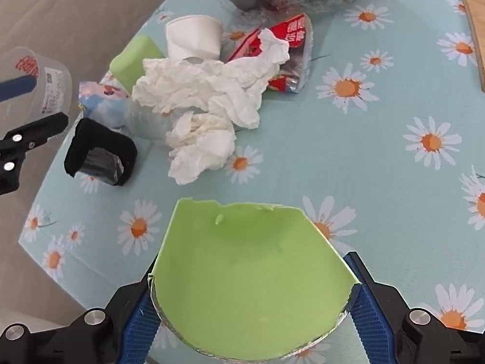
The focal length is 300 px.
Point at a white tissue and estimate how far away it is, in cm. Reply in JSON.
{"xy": [201, 141], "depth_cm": 27.4}
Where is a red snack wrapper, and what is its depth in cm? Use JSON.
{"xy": [296, 31], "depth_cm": 31.9}
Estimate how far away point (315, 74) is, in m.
0.310
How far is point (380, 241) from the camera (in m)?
0.213
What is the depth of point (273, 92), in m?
0.319
